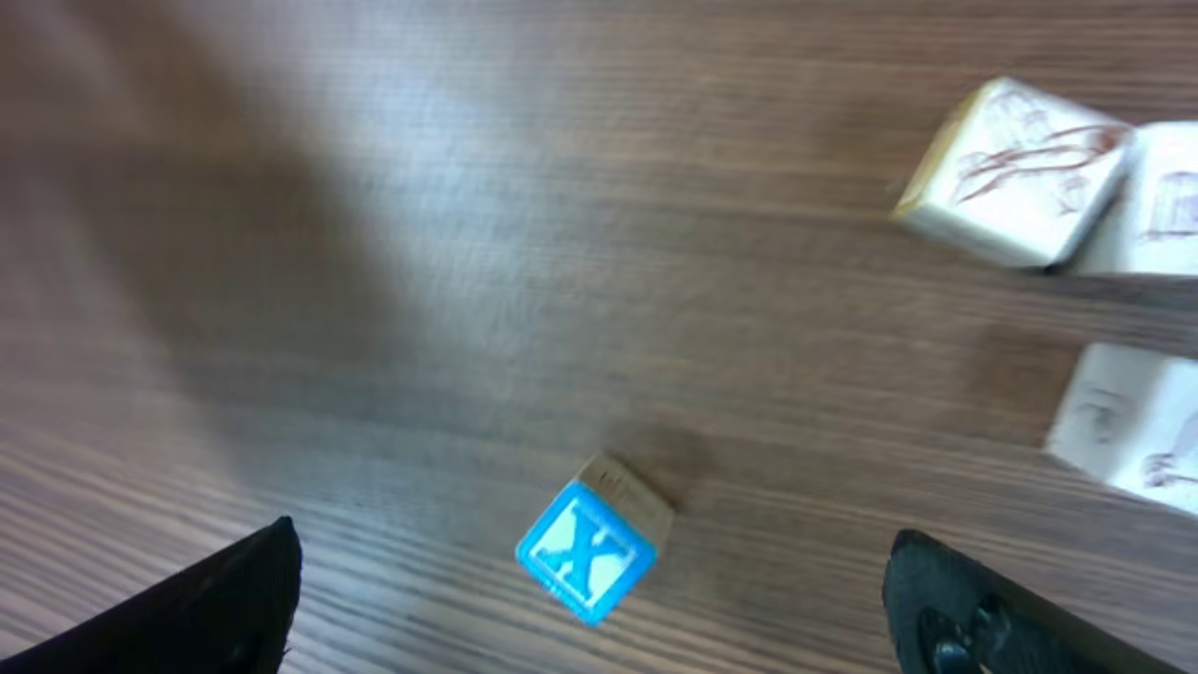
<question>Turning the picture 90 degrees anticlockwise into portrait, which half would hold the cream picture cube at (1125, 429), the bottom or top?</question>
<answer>top</answer>
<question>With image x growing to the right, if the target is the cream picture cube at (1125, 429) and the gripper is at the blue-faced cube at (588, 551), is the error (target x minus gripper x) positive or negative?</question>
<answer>positive</answer>
